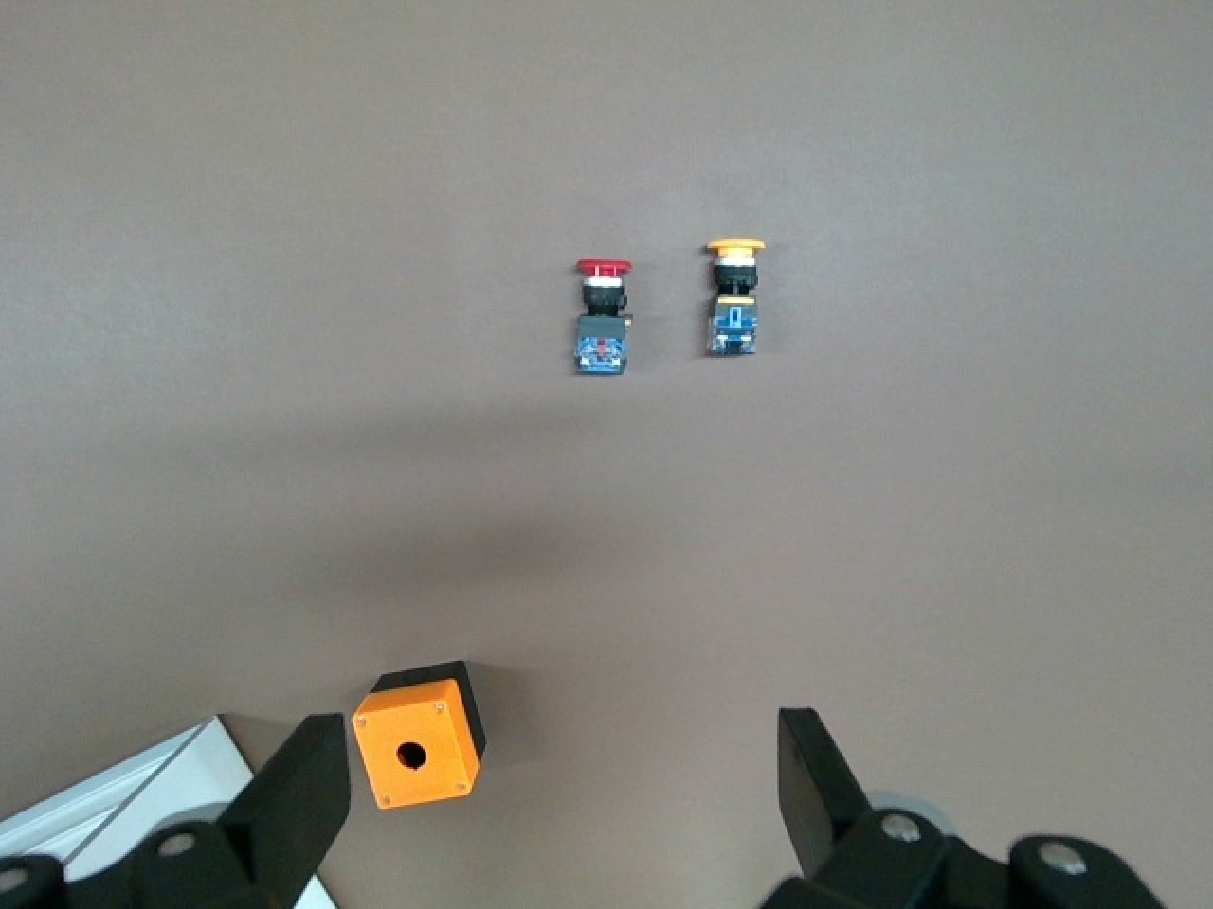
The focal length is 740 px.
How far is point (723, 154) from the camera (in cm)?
50.6
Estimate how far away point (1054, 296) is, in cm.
51.7
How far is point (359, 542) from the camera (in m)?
0.568
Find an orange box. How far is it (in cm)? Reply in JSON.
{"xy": [419, 730], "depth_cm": 52.8}
